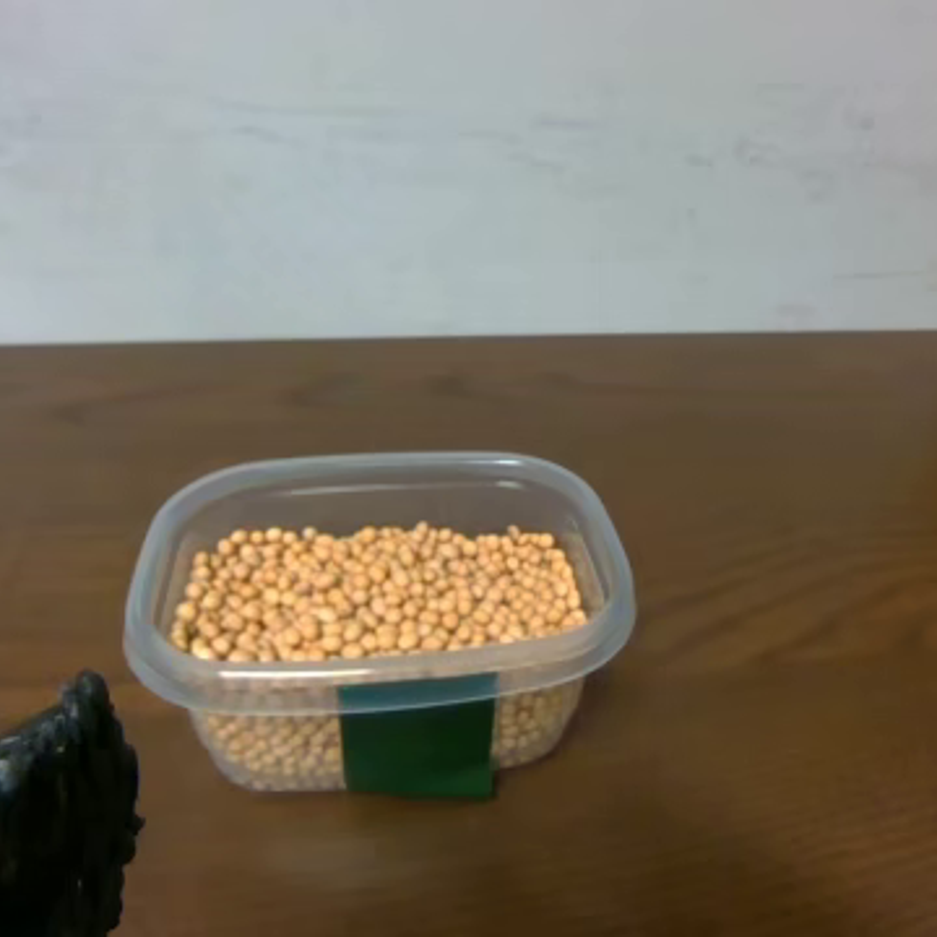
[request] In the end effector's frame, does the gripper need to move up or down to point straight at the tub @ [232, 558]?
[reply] For pointing at the tub @ [232, 558], the required vertical shift in the end effector's frame is down.
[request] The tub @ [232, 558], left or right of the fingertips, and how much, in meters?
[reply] I'd say 0.106 meters left.
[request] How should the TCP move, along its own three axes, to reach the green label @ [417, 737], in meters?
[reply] It's 0.036 meters left, 0.111 meters down and 0.127 meters forward.
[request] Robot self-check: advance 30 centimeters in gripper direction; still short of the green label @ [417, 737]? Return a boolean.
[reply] False
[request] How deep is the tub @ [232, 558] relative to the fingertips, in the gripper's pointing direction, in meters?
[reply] Around 0.181 meters forward.
